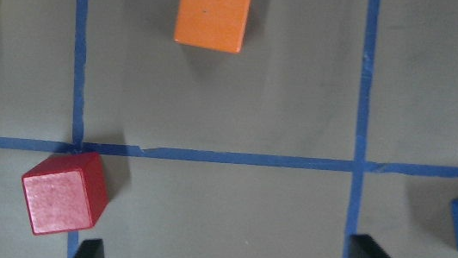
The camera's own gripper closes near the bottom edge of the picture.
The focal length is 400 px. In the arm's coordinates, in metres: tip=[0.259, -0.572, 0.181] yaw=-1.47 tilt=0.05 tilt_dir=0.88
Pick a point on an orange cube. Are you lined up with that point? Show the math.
Orange cube: pixel (213, 8)
Spot straight below the gripper: (216, 155)
Offset right in the picture ≈ -0.001 m
Offset up in the picture ≈ 0.118 m
Picture right, in the arm's axes = (cos(yaw), sin(yaw)) = (cos(-1.47), sin(-1.47)) = (0.101, -0.995)
Picture up, in the arm's axes = (-sin(yaw), cos(yaw)) = (0.995, 0.101)
Move = offset right × picture right + offset up × picture up = -0.001 × (0.101, -0.995) + 0.118 × (0.995, 0.101) = (0.117, 0.013) m
Target = tip + move = (0.259, -0.572) + (0.117, 0.013) = (0.376, -0.559) m
Length of the move = √(0.117² + 0.013²) = 0.118 m
Lined up (within 0.02 m)? 0.118 ≥ 0.02, so no
